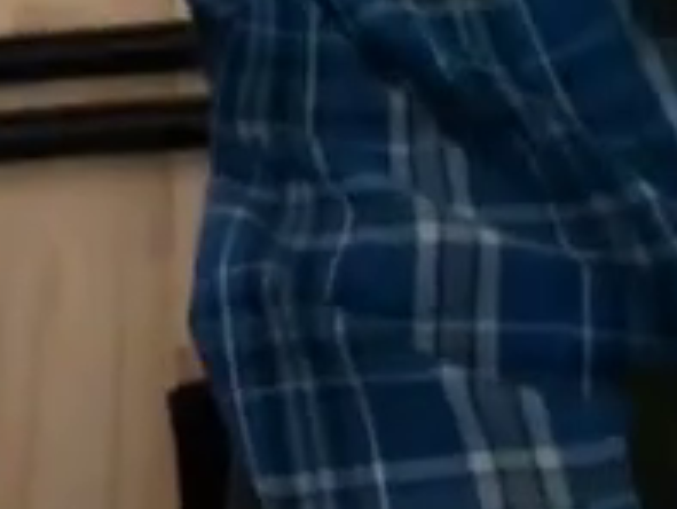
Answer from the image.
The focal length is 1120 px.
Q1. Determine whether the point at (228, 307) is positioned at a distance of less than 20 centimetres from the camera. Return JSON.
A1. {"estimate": false}

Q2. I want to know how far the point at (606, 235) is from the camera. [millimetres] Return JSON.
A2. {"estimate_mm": 361}

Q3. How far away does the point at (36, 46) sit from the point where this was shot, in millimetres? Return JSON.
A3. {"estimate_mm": 591}

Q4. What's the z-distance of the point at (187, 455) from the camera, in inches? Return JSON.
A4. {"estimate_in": 18}

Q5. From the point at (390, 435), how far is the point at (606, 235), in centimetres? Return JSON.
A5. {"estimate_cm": 9}

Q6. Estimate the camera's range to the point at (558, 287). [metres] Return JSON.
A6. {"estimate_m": 0.35}

